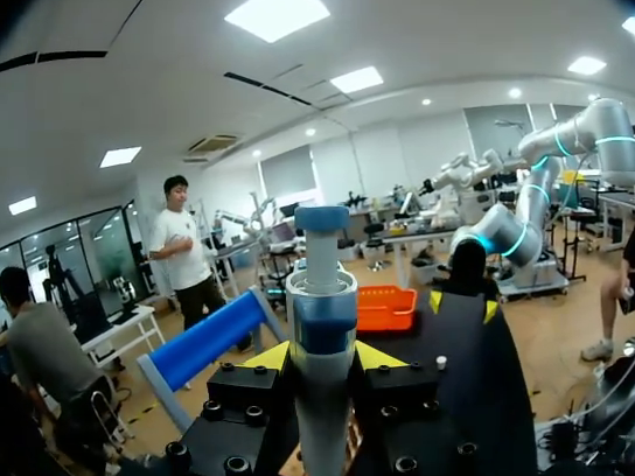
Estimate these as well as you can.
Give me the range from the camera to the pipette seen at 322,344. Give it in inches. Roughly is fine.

roughly 3 in

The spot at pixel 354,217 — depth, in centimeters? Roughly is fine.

roughly 425 cm

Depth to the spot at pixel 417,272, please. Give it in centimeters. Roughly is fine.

roughly 250 cm

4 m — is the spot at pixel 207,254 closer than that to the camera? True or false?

true

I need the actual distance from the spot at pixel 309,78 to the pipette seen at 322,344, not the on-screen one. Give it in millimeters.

roughly 3135 mm

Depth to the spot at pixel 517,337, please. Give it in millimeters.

roughly 1228 mm

